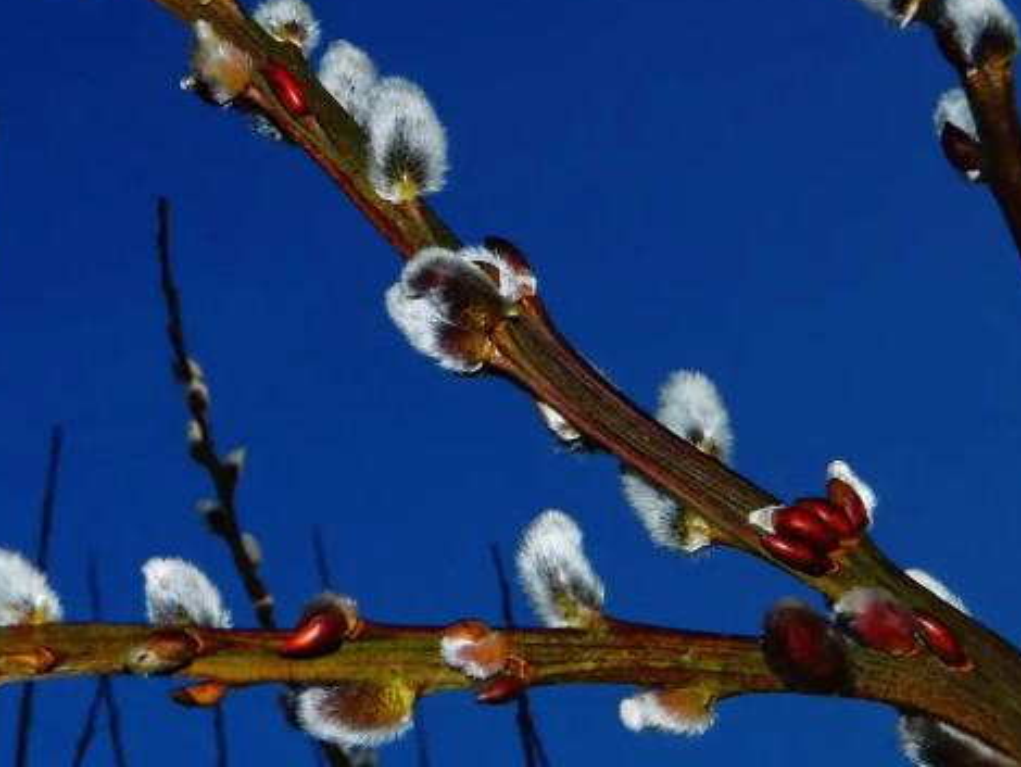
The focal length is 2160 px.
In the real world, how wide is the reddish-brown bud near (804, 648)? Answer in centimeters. It's about 0.7 cm across.
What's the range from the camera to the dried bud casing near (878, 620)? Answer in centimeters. Close to 21.5 cm.
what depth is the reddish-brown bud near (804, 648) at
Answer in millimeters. The depth is 207 mm.
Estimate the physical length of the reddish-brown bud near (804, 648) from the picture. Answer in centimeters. Around 1.0 cm long.
